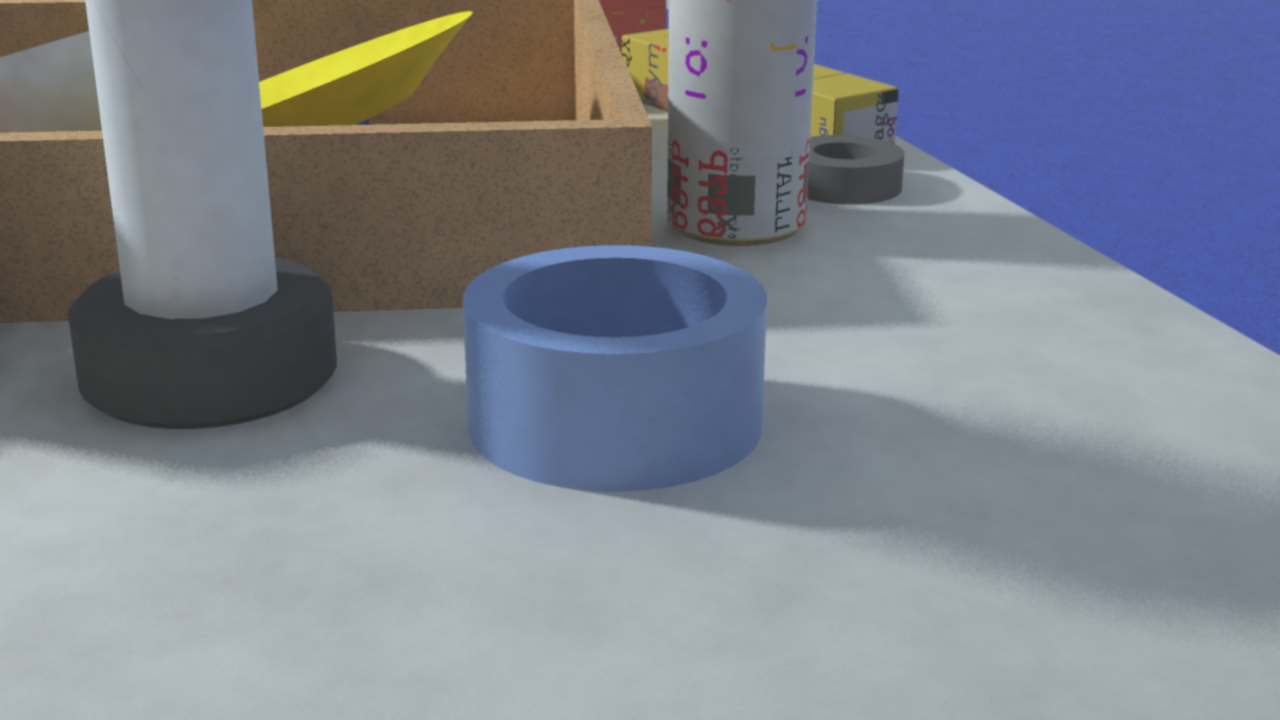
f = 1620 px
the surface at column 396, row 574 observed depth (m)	0.472
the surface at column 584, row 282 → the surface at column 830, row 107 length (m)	0.306
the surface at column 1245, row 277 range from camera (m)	3.103
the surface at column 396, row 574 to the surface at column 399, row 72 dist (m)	0.302
